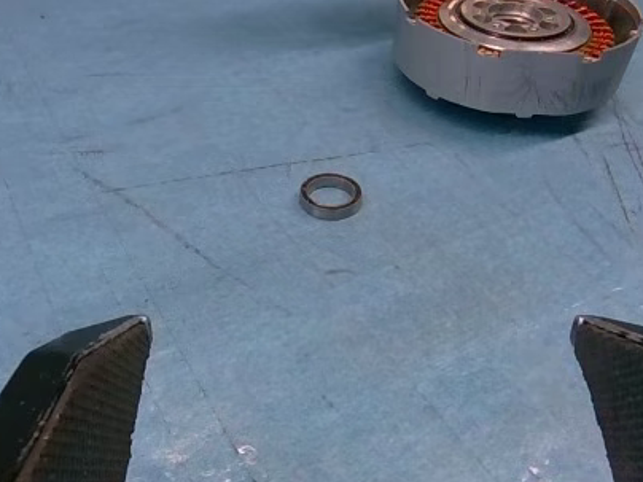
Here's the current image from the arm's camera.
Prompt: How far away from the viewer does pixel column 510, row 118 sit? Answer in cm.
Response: ~25.4cm

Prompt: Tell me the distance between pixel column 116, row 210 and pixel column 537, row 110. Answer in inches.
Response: ~6.2in

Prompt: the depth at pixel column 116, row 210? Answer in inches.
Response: ~7.8in

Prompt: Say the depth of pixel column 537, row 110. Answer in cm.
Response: ~24.0cm

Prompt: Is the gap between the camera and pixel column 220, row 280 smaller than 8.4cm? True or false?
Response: false

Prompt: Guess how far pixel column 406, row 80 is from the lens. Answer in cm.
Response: ~27.4cm

